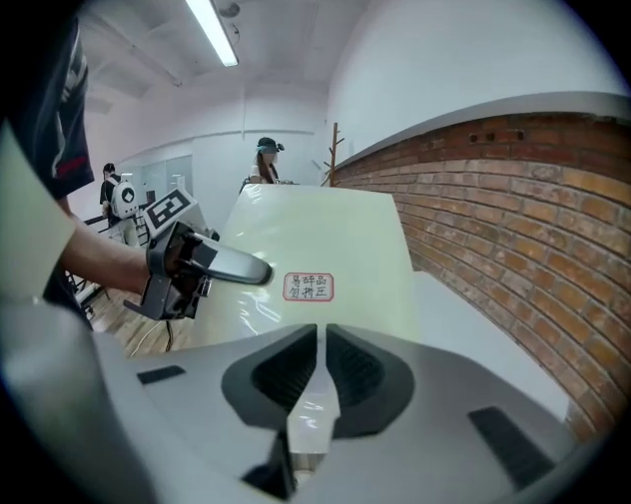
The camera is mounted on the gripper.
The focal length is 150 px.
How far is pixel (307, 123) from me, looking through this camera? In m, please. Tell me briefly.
It's 2.16 metres away.

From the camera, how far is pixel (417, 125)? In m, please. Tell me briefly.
Looks like 0.46 metres.

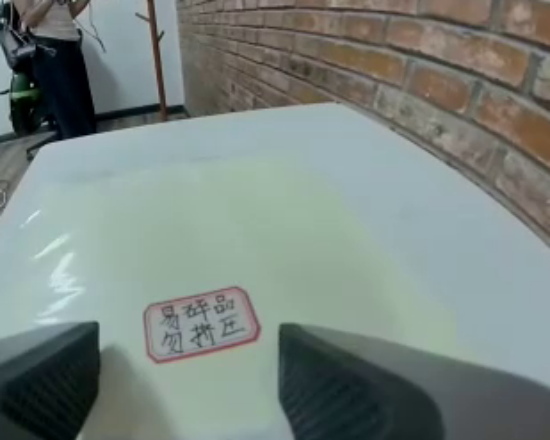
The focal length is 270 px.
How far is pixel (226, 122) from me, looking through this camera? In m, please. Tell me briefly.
It's 0.44 metres away.

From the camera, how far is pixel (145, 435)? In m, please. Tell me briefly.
Looks like 0.11 metres.

